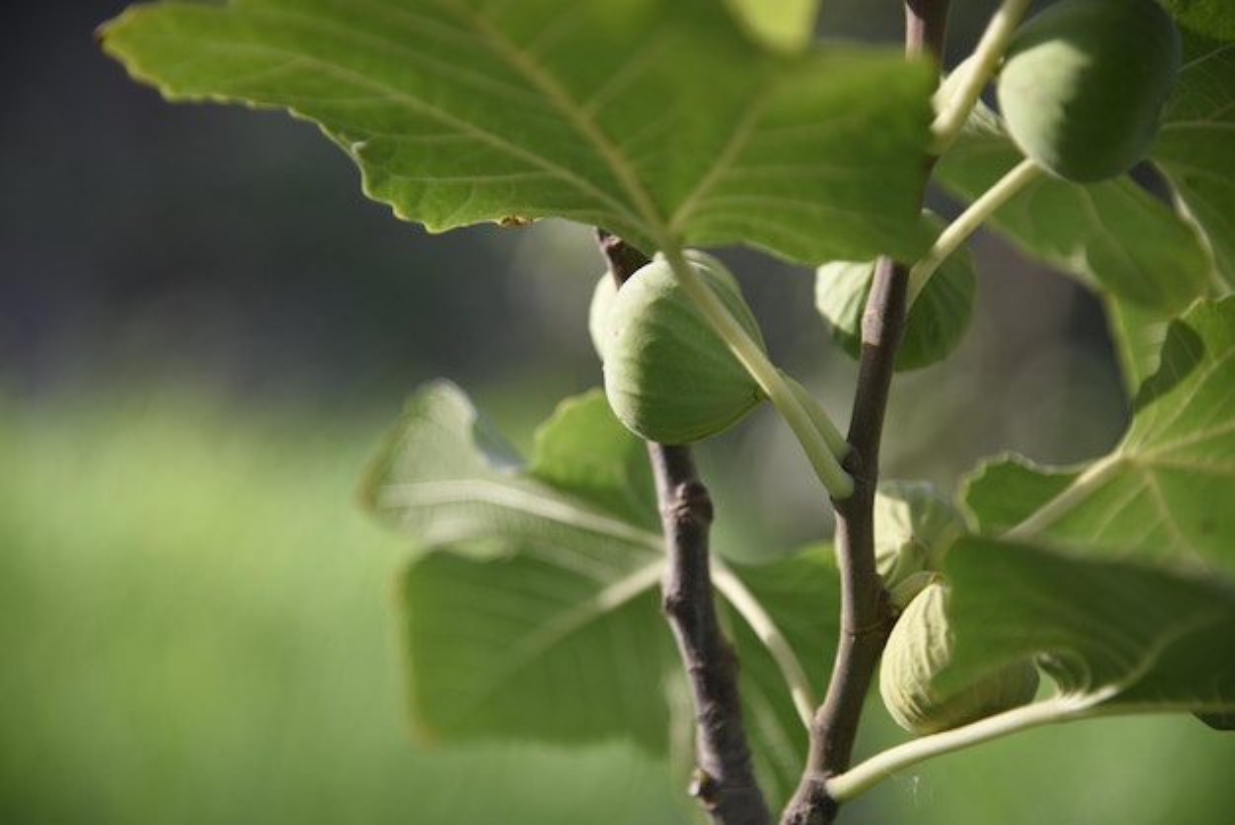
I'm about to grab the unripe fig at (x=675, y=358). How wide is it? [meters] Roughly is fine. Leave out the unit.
0.04
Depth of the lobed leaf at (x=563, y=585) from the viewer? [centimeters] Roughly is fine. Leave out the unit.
60
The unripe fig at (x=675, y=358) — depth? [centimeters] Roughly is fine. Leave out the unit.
44
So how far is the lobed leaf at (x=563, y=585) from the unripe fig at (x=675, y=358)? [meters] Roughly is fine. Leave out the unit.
0.17
